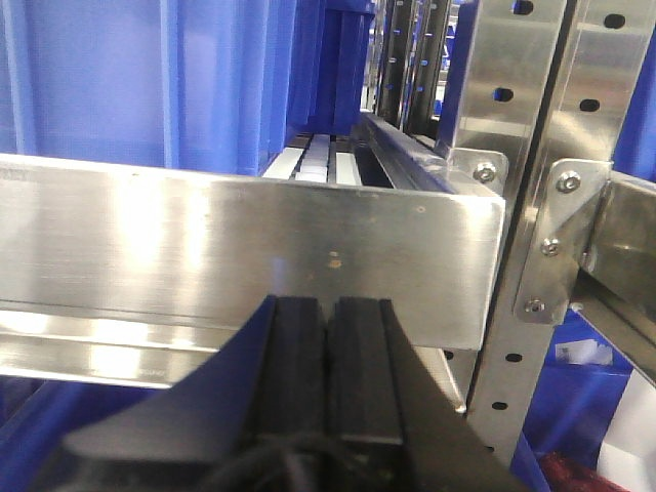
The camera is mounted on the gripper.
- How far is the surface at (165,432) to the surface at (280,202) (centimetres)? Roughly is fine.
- Close to 15 cm.
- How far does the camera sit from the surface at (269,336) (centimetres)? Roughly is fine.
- I'd estimate 9 cm.
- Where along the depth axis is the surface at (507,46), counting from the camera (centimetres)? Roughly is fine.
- Around 30 cm.
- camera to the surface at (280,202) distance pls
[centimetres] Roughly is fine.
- I'd estimate 21 cm.
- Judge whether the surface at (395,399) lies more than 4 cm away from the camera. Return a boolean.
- True
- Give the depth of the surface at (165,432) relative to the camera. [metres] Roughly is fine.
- It's about 0.06 m away.
